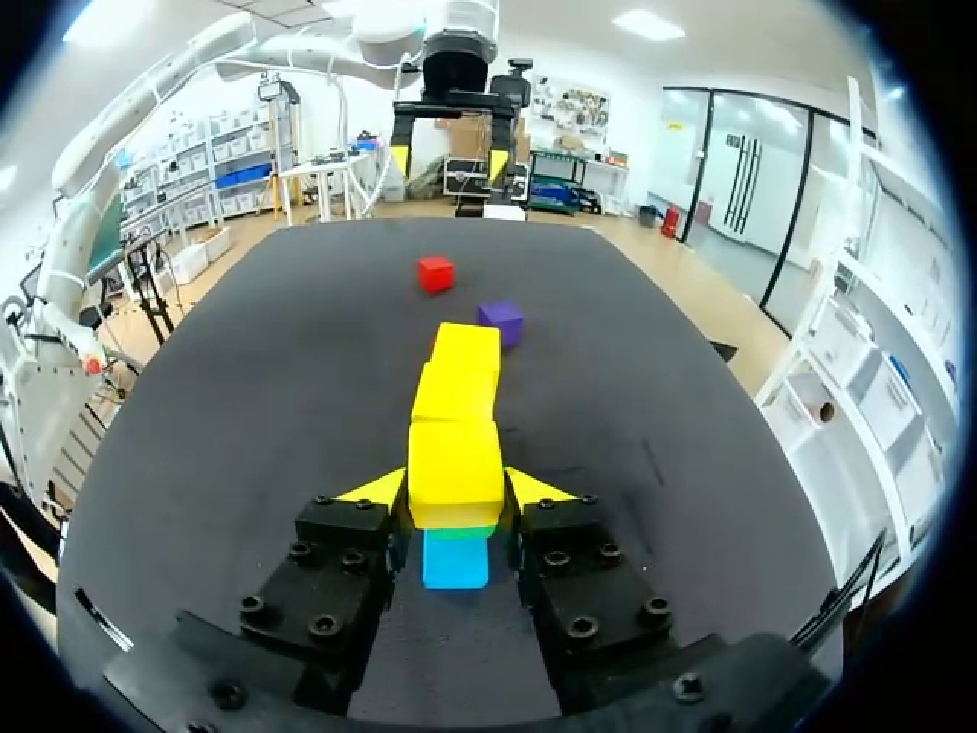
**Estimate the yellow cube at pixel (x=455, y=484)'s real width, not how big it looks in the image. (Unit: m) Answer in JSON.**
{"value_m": 0.029}

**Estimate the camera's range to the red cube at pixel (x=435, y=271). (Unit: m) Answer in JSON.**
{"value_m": 0.349}

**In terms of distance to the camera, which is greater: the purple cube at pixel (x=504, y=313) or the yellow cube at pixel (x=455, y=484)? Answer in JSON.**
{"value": "purple cube"}

